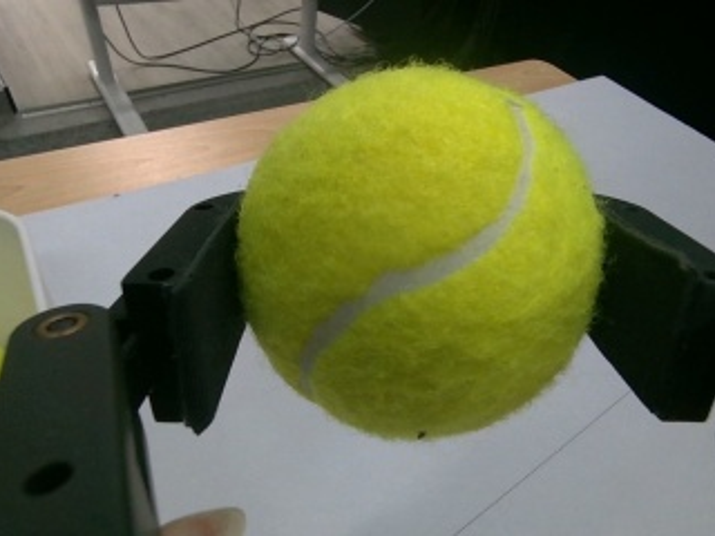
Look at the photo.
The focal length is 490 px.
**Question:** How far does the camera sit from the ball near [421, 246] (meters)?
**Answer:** 0.073 m.

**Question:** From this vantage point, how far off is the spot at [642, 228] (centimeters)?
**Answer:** 8.9 cm.

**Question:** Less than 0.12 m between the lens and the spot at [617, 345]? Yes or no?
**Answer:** Yes.

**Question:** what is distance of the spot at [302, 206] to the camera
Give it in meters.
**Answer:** 0.080 m.

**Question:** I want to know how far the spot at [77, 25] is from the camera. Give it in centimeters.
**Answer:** 208.9 cm.

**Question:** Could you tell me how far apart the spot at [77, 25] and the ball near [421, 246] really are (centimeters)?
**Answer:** 255.5 cm.

